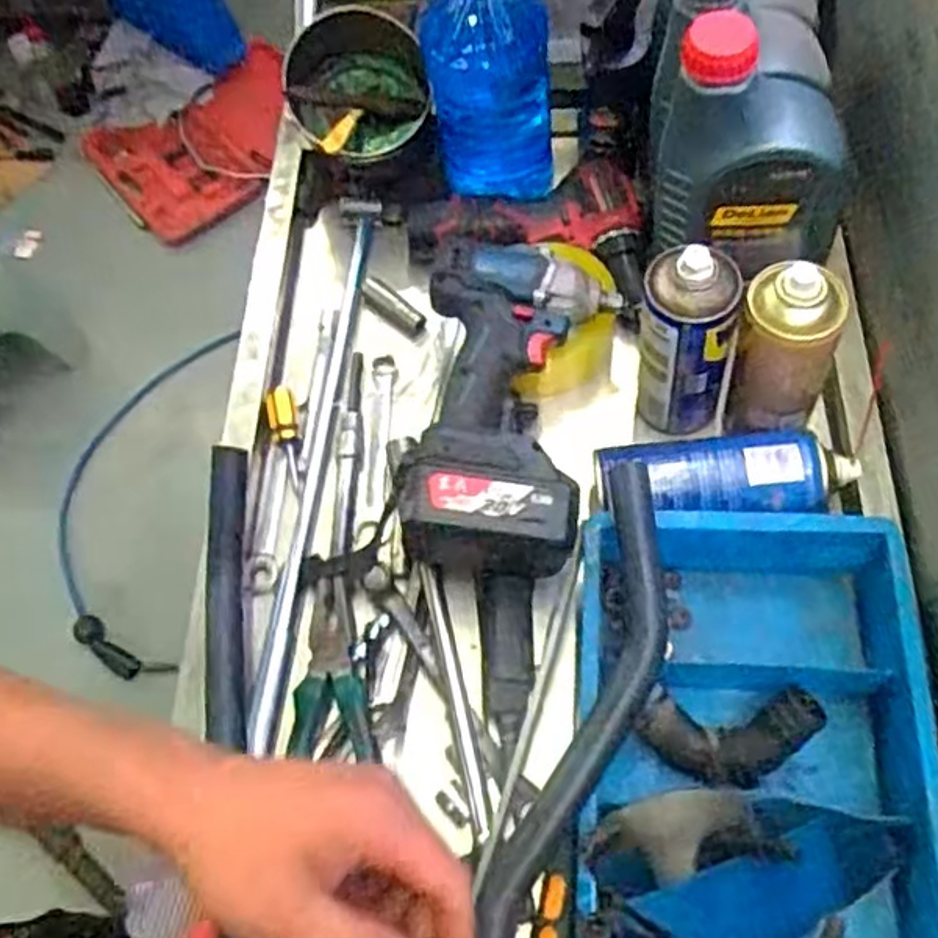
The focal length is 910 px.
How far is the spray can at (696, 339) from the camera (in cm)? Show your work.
Edge pixels: (698, 243), (671, 438)
Actual size parallel to the image plane: about 14.2 cm
Size in the image = sqrt((698 - 671)^2 + (438 - 243)^2) = 197 px
Depth = focal length * actual size / size in the image = 910 * 14.2 / 197 = 65.6 cm
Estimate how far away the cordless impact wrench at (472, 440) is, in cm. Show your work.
Edge pixels: (526, 246), (476, 576)
Actual size parallel to the image plane: about 24.6 cm
Size in the image = sqrt((526 - 476)^2 + (576 - 246)^2) = 334 px
Depth = focal length * actual size / size in the image = 910 * 24.6 / 334 = 67.0 cm
